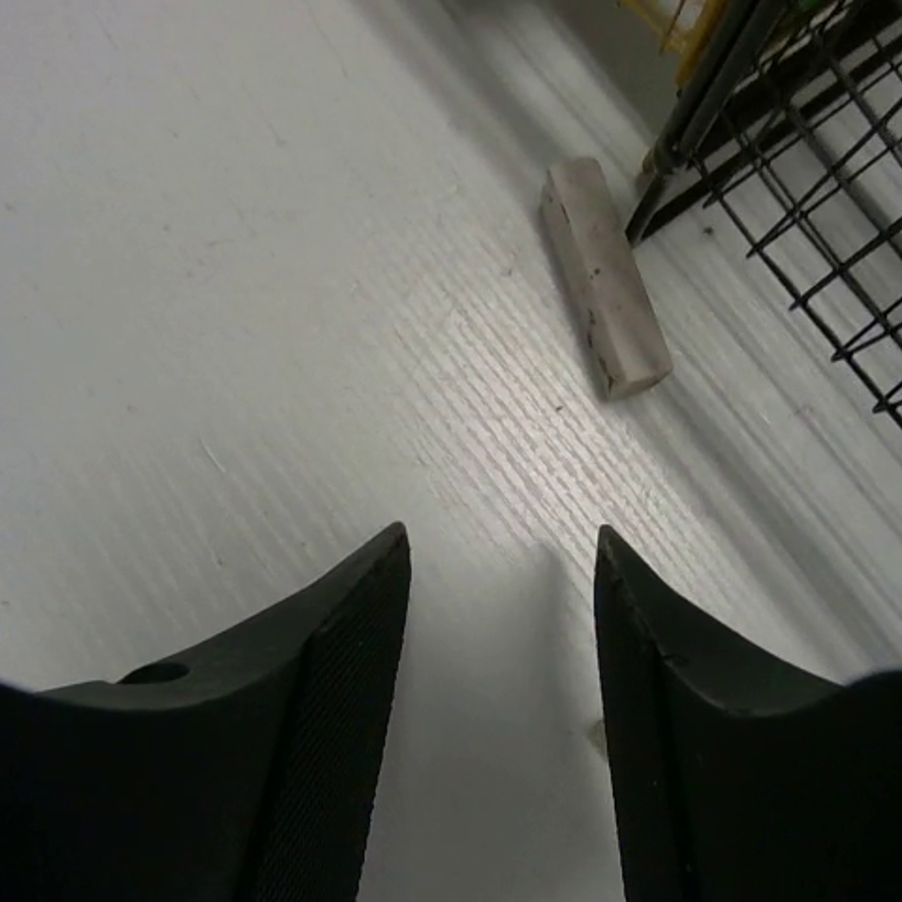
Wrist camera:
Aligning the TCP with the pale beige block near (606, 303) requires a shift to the right.
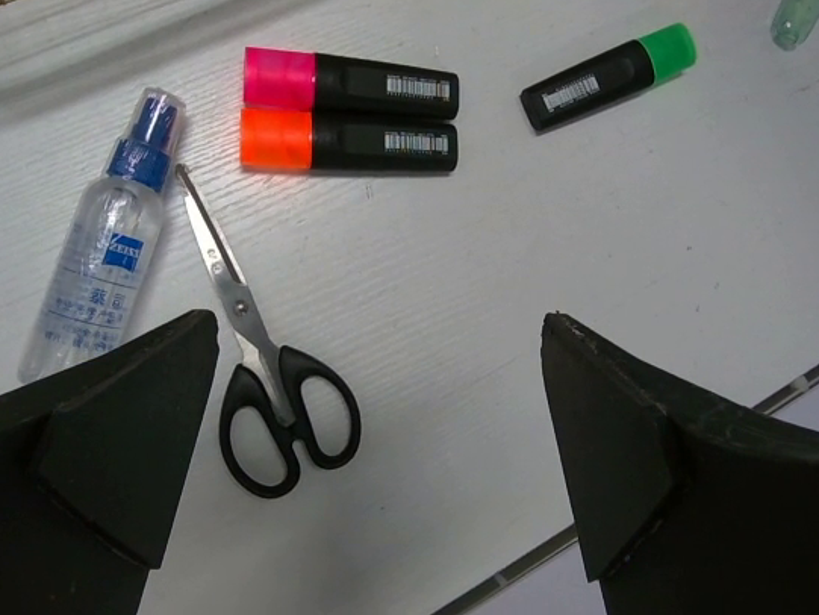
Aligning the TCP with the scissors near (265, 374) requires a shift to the left.
